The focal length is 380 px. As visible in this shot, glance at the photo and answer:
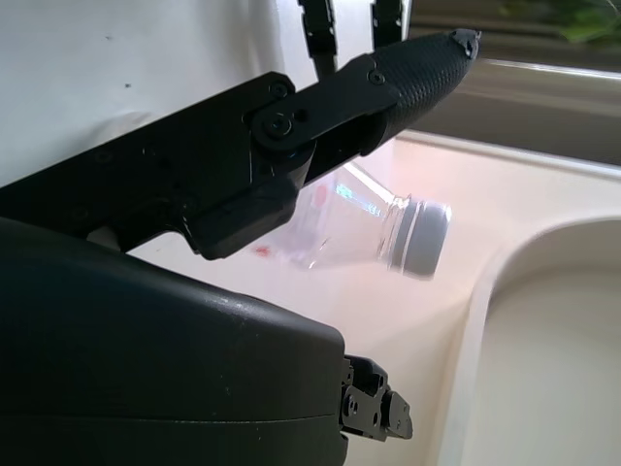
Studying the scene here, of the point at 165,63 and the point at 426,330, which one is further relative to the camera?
the point at 426,330

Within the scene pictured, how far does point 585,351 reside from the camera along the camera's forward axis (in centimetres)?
66.2

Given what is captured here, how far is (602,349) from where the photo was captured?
0.663 meters

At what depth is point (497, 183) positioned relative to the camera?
94.2 centimetres

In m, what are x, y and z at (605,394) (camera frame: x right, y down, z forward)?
(0.480, 0.268, 0.632)

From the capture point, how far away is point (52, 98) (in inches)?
6.54

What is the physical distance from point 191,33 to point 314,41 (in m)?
0.092

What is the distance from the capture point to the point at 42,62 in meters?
0.159

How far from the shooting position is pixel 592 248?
2.214ft

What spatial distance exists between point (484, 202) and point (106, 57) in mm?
897

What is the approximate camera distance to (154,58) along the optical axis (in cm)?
20.9

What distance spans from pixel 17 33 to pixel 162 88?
0.076 meters

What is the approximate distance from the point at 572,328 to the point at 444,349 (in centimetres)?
24.4

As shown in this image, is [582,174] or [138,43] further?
[582,174]

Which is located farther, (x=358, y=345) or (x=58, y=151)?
(x=358, y=345)

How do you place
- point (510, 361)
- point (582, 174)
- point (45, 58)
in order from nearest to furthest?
point (45, 58) → point (510, 361) → point (582, 174)

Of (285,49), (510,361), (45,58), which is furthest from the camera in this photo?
(510,361)

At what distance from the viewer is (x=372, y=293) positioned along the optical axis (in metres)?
0.869

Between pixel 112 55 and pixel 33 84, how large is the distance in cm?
4.2

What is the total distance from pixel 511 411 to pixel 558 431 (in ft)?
0.243

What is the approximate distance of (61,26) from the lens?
0.531 ft

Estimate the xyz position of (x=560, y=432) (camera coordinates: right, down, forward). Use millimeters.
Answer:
(388, 319, 606)

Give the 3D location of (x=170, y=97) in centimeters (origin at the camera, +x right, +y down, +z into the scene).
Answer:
(-8.9, -8.2, 22.7)
